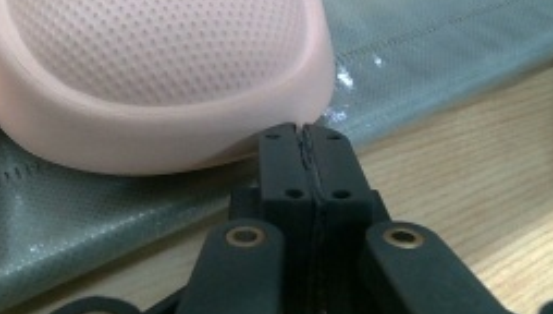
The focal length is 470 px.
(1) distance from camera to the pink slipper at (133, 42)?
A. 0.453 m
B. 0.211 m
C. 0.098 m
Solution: C
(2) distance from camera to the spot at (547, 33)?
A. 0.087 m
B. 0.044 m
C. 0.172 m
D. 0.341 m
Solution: C
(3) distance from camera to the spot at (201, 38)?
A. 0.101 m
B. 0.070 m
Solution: A
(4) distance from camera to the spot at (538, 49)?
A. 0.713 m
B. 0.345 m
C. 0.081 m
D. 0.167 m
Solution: D
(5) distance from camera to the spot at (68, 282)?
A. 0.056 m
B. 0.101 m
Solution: B
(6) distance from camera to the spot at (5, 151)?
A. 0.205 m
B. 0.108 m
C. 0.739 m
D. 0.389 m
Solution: B
